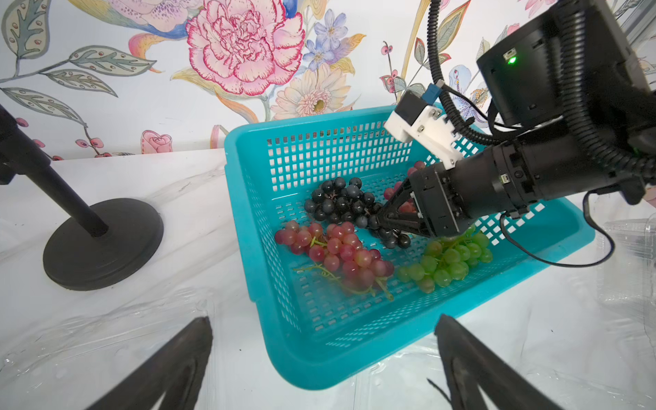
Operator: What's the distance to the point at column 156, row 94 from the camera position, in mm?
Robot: 324
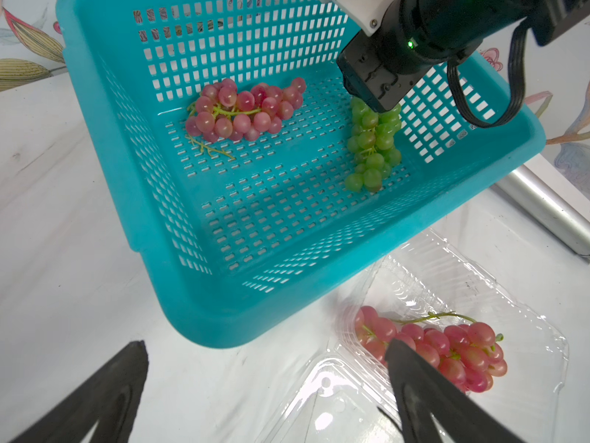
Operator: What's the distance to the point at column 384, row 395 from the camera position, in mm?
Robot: 230
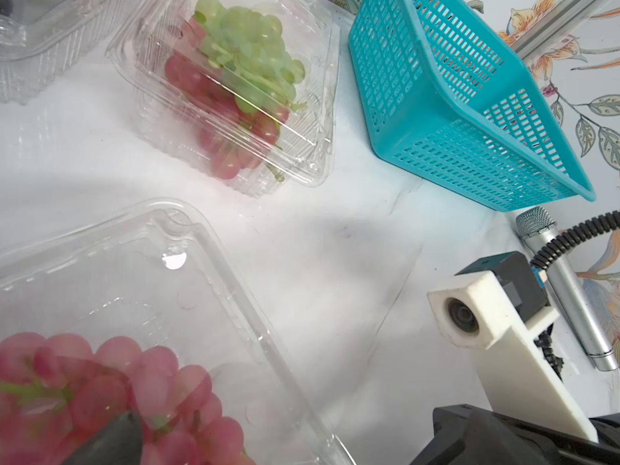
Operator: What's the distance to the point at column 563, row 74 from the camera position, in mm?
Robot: 660
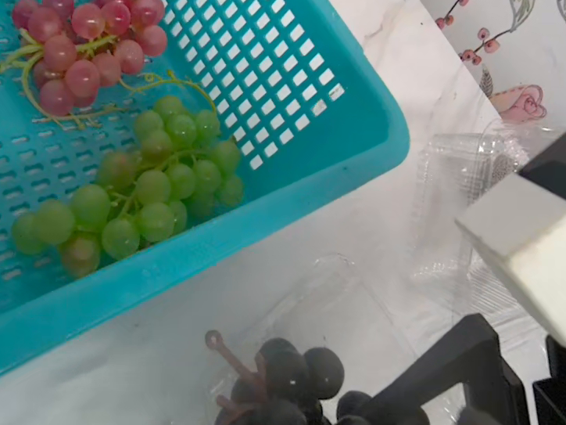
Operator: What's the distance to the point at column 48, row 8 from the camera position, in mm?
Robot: 274
